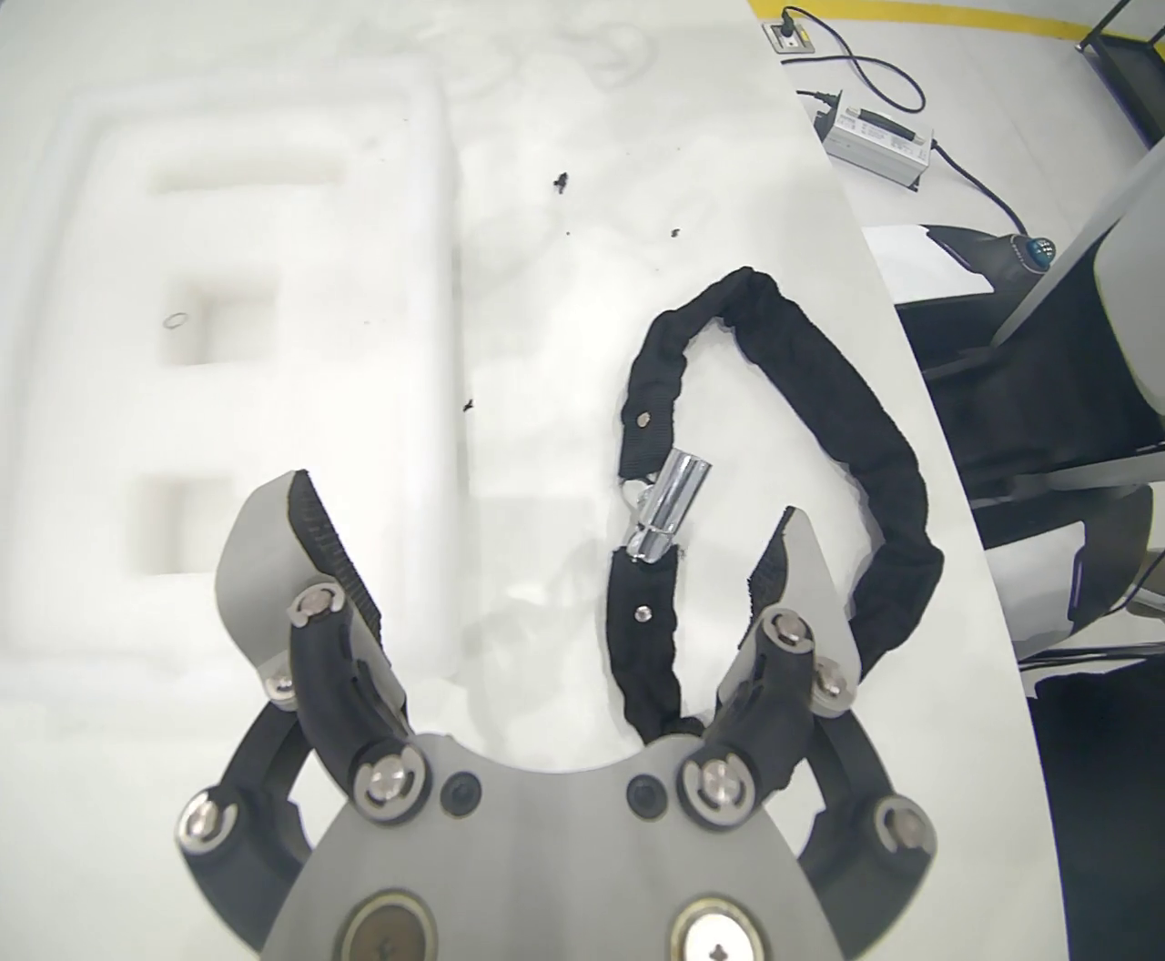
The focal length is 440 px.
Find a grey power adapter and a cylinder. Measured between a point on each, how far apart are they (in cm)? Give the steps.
Grey power adapter: pixel (878, 146), depth ≈ 96.4 cm
Cylinder: pixel (669, 507), depth ≈ 17.8 cm
Difference across the image ≈ 109.7 cm
Depth difference = 96.4 - 17.8 = 78.6 cm
Distance = √(difference across the image² + depth difference²) = √(109.7² + 78.6²) = 135.0 cm
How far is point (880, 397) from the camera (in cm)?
24.0
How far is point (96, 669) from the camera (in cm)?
14.9
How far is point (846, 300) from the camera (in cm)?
25.2
